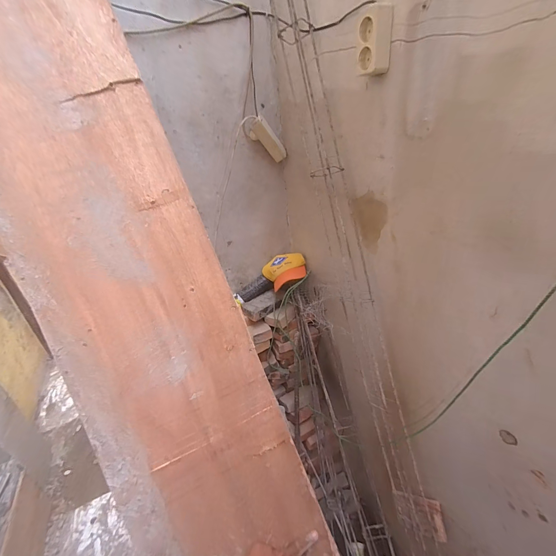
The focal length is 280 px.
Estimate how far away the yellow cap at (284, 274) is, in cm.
111.6
